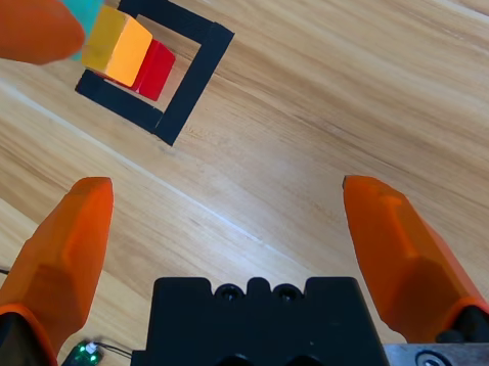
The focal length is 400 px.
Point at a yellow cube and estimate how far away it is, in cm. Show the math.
Pixel: (118, 44)
Edges: (104, 73), (130, 17)
Span in the image = √((130 − 104)² + (73 − 17)²) = 62 px
Actual span ≈ 3.9 cm
Distance from the camera = focal length × actual span ÷ span in the image = 400 × 3.9 ÷ 62 = 25.2 cm
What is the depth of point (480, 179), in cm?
27.5
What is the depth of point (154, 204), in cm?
32.7
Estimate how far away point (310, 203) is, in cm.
30.0
